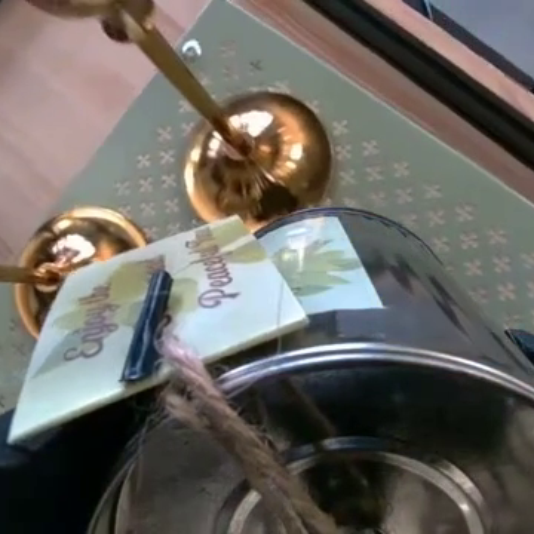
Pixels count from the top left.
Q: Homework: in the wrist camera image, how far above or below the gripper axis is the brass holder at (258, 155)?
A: up by 3.0 centimetres
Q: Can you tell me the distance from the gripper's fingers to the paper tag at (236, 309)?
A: roughly 4.2 centimetres
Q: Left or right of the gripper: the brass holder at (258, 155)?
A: left
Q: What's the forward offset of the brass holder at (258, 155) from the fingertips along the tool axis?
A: roughly 10.3 centimetres
